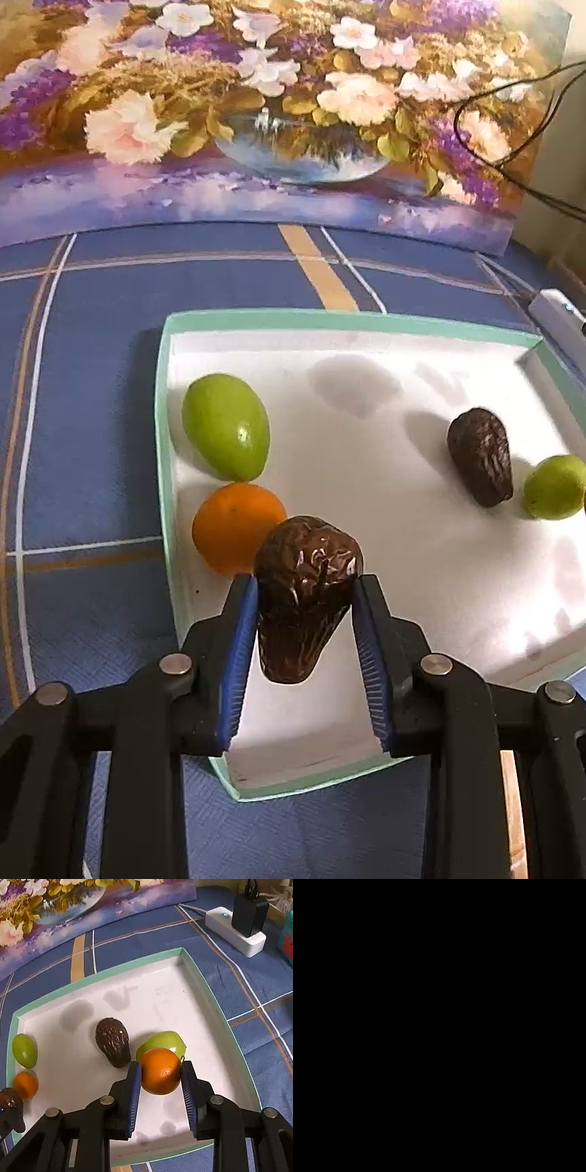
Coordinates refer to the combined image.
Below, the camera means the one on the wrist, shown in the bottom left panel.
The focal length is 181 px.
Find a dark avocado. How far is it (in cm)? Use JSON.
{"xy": [113, 1042], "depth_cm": 18.6}
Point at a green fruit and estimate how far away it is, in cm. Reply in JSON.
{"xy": [163, 1041], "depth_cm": 17.0}
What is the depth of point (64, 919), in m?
0.31
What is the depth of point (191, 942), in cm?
28.6
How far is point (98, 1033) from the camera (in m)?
0.19
